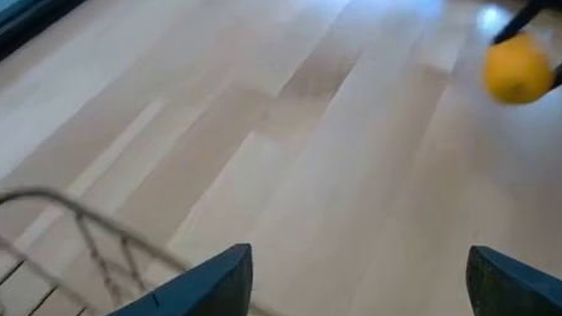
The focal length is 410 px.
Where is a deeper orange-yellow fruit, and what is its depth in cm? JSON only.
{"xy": [518, 71], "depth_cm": 32.2}
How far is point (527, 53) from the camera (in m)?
0.322
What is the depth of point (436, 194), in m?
0.353
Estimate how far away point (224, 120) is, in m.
0.374
